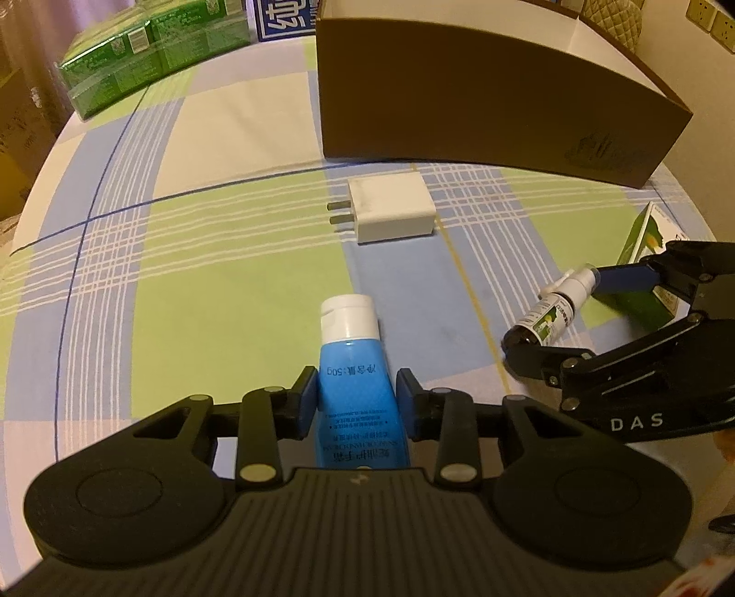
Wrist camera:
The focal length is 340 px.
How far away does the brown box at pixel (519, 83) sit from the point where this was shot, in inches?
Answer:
7.4in
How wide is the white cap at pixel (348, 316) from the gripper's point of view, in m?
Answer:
0.026m
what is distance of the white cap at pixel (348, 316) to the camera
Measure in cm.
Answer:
15.5cm
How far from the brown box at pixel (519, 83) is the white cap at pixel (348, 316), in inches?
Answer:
7.7in
